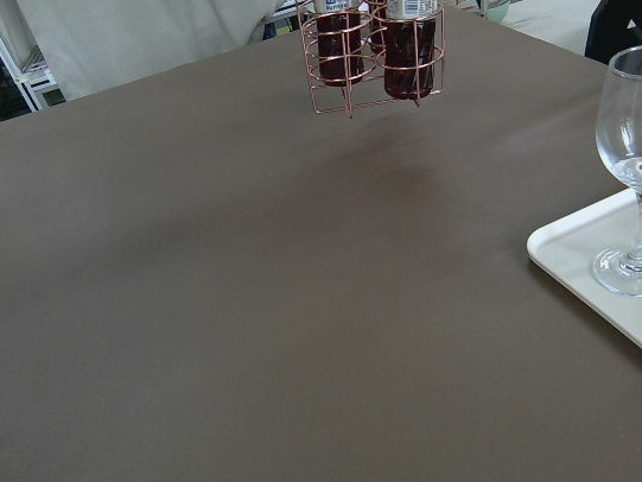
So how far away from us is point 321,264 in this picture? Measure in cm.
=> 60.9 cm
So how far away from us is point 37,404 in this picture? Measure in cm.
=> 54.3 cm
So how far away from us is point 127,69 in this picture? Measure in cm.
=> 193.8 cm
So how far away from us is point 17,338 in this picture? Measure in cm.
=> 63.6 cm
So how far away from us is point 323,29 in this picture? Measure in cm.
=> 69.8 cm
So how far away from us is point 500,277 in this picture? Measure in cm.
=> 52.3 cm
